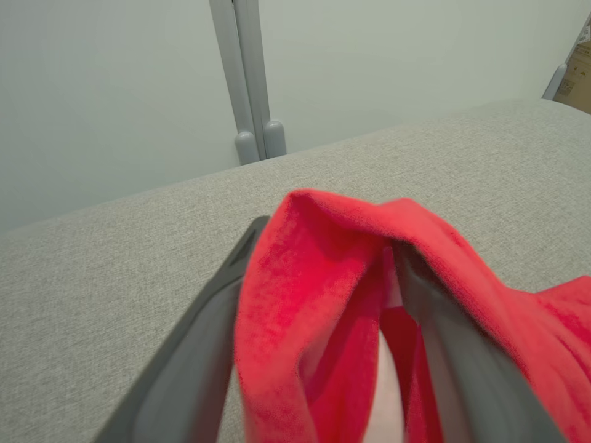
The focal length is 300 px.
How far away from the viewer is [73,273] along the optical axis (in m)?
0.189

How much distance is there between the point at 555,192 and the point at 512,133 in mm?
85

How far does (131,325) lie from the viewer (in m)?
0.164

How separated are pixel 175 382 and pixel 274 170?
0.200 meters

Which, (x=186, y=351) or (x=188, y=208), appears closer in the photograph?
(x=186, y=351)

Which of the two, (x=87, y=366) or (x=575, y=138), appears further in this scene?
(x=575, y=138)

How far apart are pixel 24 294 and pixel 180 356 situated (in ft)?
0.580

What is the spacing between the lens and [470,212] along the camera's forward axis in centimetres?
20.8

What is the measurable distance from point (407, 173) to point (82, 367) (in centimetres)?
24.3

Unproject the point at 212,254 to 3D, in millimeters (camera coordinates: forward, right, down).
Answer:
(193, -52, 21)

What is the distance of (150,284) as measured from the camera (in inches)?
7.11

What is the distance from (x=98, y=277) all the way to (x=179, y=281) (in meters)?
0.050

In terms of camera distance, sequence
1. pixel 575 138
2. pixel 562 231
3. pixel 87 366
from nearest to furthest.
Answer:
pixel 87 366, pixel 562 231, pixel 575 138

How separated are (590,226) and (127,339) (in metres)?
0.317

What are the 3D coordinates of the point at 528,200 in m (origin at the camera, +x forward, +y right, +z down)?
(0.217, 0.183, -0.017)

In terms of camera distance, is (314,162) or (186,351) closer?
(186,351)

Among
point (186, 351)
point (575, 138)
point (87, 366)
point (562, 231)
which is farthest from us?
point (575, 138)

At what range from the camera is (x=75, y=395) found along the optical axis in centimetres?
14.2

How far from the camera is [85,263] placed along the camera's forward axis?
19.4 centimetres

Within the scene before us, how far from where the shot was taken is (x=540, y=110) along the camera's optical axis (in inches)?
12.26

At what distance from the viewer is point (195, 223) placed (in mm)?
212

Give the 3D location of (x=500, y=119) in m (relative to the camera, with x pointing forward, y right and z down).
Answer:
(0.295, 0.214, -0.108)

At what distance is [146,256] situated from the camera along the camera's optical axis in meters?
0.194
